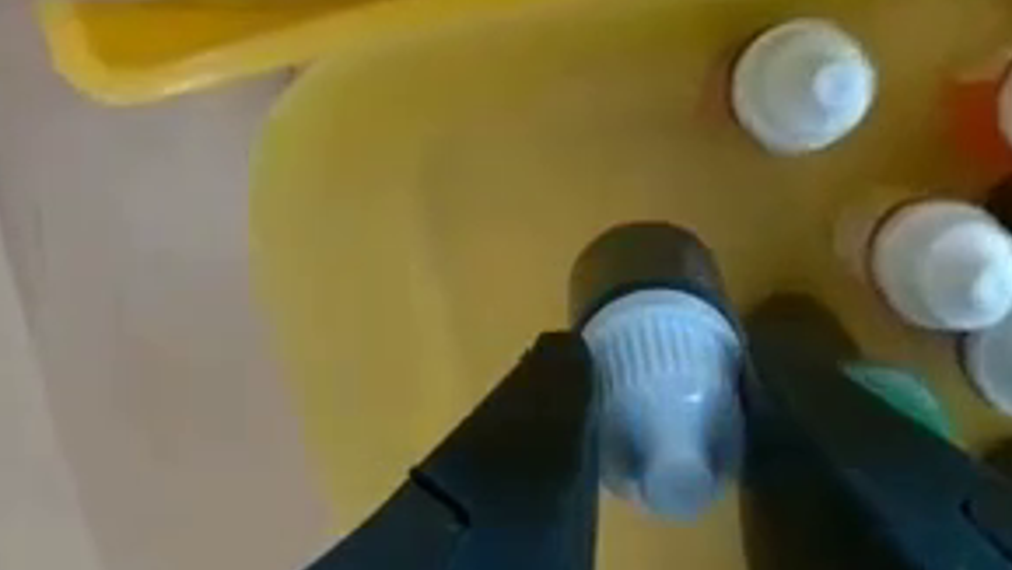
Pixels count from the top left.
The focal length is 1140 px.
Prompt: From the yellow tray at [145, 50], how far is the small bottle at [922, 246]? I need it in cm. Round it. Don't use digits.
Response: Ten centimetres

Prompt: What's the grasp width for the cap at [807, 68]? I need it in cm. Round it. Don't use digits.
Response: Two centimetres

Prompt: Tell me how far into the scene the cap at [807, 68] sits, measured from the camera. I need it in cm. Round it. Don't use digits.
Response: Fifteen centimetres

Prompt: How far from the camera would you say the small bottle at [922, 246] is? I need it in cm. Round it. Don't use digits.
Response: Fifteen centimetres

Prompt: If I'm looking through this camera, how far away is the yellow tray at [145, 50]? I need it in cm. Round it. Don't use digits.
Response: Thirteen centimetres

